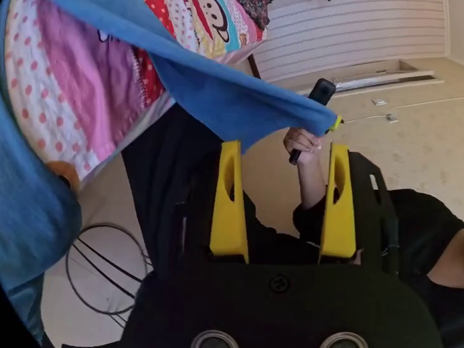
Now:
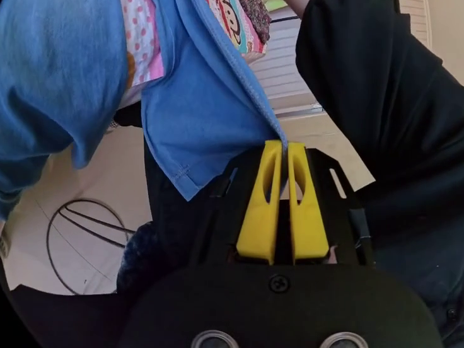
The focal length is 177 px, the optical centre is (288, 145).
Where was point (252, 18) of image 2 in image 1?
[244, 3]
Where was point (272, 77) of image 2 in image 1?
[279, 58]
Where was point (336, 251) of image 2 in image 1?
on the gripper
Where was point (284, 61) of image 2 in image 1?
[291, 40]
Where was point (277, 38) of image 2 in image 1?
[283, 14]
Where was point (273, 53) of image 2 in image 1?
[279, 33]
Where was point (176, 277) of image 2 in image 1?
on the gripper
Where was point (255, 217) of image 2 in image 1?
moved
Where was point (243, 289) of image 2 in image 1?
on the gripper
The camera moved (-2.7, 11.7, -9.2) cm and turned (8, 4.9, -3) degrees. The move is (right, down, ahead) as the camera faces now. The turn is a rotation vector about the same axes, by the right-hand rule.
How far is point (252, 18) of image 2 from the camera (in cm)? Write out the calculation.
In image 1: (244, 3)
Lens distortion: too large to triangulate
Depth ≈ 72.5 cm
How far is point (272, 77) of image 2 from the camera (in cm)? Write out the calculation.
In image 1: (279, 58)
Lens distortion: too large to triangulate
Depth ≈ 237.5 cm
